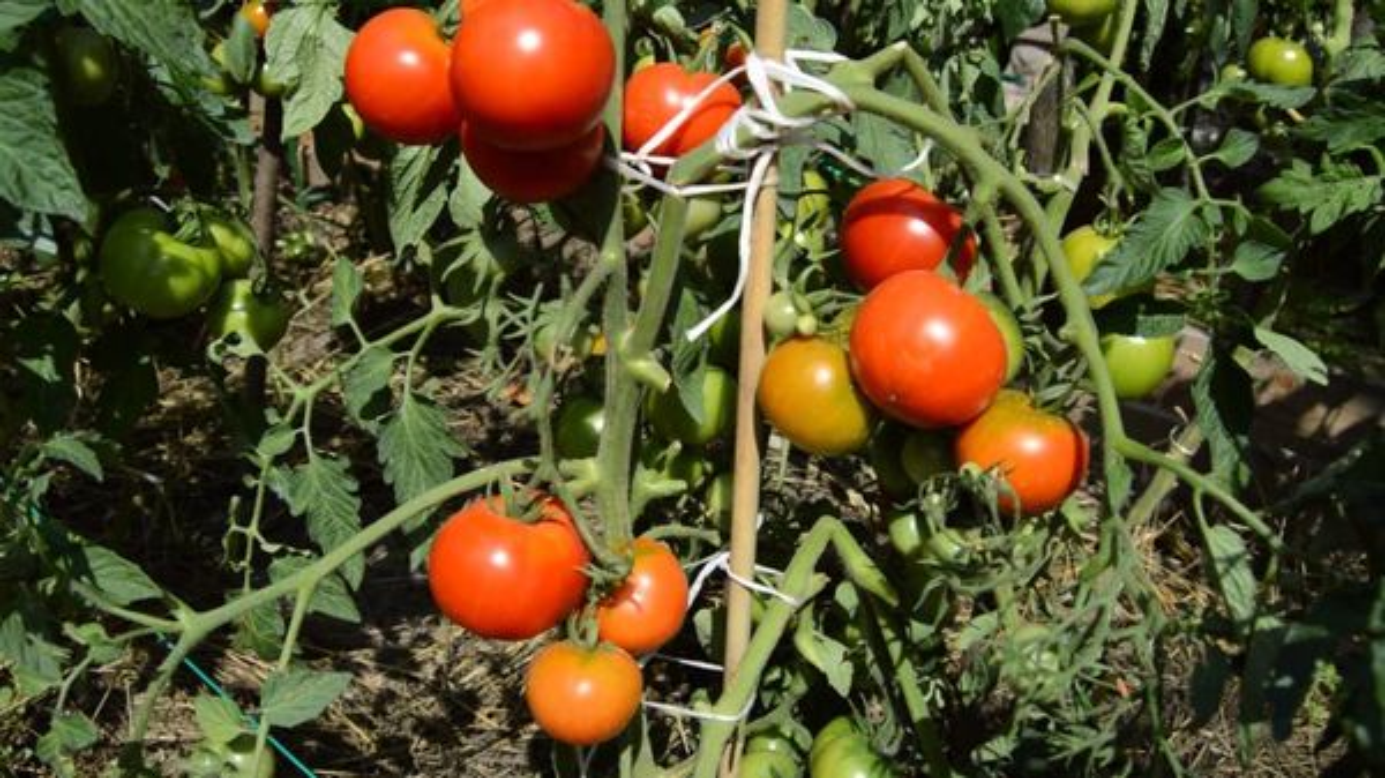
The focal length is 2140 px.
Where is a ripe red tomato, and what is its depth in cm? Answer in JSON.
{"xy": [508, 569], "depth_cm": 90.1}
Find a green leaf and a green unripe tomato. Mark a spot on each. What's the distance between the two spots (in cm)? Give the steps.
Green leaf: at (328, 506), depth ≈ 112.4 cm
Green unripe tomato: at (155, 266), depth ≈ 113.4 cm
Gap in the image plane ≈ 15.8 cm
Depth gap = 113.4 − 112.4 = 1.0 cm
Straight-line distance = √(gap in the image plane² + depth gap²) = √(15.8² + 1.0²) = 15.8 cm
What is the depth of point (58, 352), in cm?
112.7
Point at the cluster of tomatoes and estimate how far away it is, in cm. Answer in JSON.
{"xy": [922, 356], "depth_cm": 87.6}
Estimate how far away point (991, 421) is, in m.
0.91
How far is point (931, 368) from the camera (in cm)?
87.6
